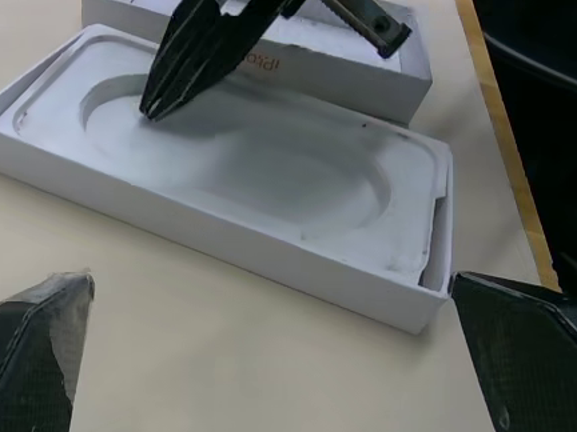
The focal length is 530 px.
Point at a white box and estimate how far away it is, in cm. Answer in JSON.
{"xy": [299, 247], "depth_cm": 16.8}
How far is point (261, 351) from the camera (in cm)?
15.7
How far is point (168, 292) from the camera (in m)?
0.166
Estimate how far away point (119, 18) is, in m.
0.256
